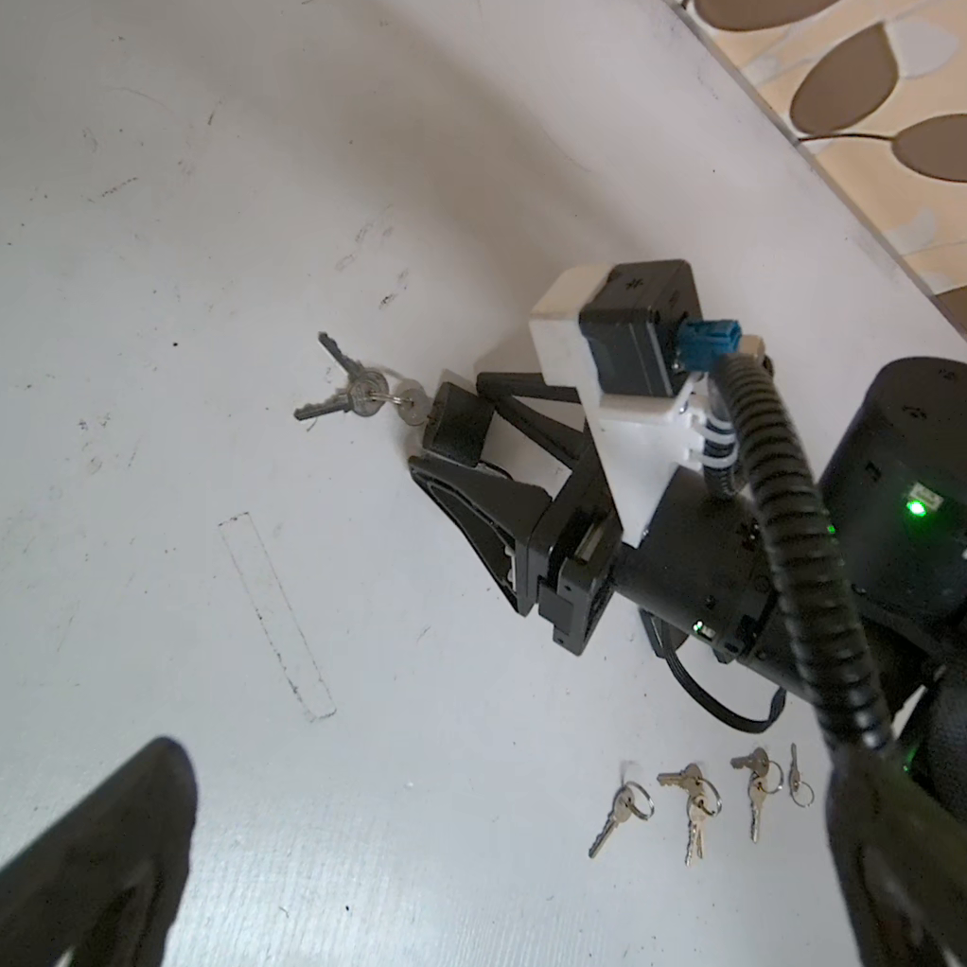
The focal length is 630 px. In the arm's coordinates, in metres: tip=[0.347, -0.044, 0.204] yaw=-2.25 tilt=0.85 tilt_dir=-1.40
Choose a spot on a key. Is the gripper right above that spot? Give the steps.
Key: pixel (624, 809)
Going straight down, the gripper lands at: (209, 617)
Offset right in the image ≈ 0.227 m
Offset up in the image ≈ -0.124 m
Image right, in the arm's axes = (cos(yaw), sin(yaw)) = (cos(-2.25), sin(-2.25)) = (-0.628, -0.778)
Image up, in the arm's axes = (-sin(yaw), cos(yaw)) = (0.778, -0.628)
Move = offset right * image right + offset up * image up = 0.227 * (-0.628, -0.778) + (-0.124) * (0.778, -0.628) = (-0.239, -0.099) m
Goal = tip + move = (0.347, -0.044) + (-0.239, -0.099) = (0.108, -0.143) m
Distance to move = sqrt((-0.239)^2 + (-0.099)^2) = 0.259 m
Lined up (within 0.02 m)? 0.259 >= 0.02, so no
